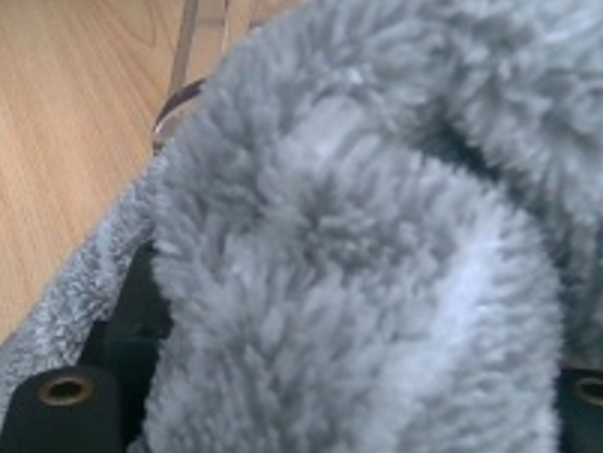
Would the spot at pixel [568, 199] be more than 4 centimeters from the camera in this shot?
yes
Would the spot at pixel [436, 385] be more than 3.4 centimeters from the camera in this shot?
yes
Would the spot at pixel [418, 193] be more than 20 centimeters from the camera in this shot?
no
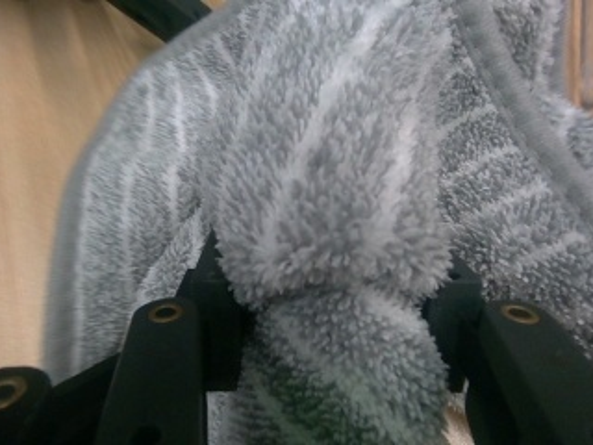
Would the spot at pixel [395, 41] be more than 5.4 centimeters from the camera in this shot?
yes
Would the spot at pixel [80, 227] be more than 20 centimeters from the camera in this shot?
no
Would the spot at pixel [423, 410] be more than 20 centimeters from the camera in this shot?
no
